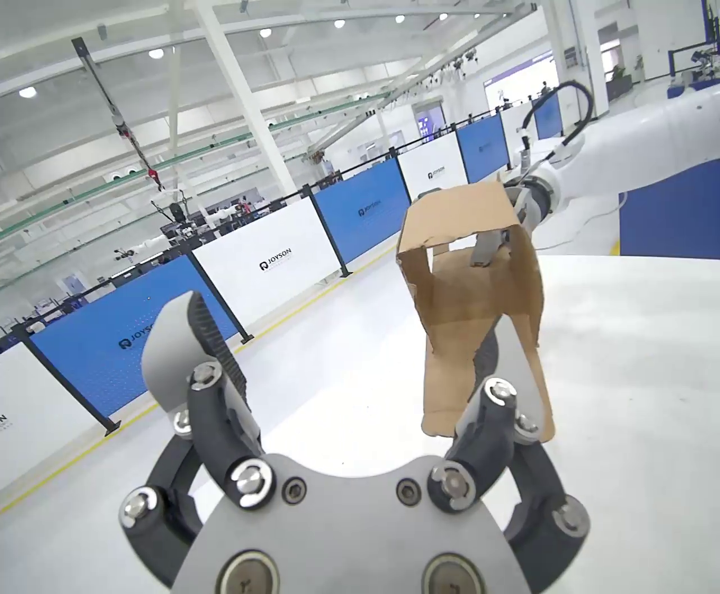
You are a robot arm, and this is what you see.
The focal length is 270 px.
Camera distance of pixel x=174, y=449 (m)? 0.08
How far is pixel x=156, y=130 from me, looking through this camera (m)? 3.98
So how far is pixel x=214, y=132 from pixel x=156, y=130 (m)? 0.85
Pick the farther one: pixel x=576, y=414 or pixel x=321, y=446. pixel x=321, y=446
Work out how far pixel x=361, y=27 is from the camera's viewpoint. Give it in m. 4.53
What's the distance from my viewpoint to pixel x=131, y=194 (m)? 3.92
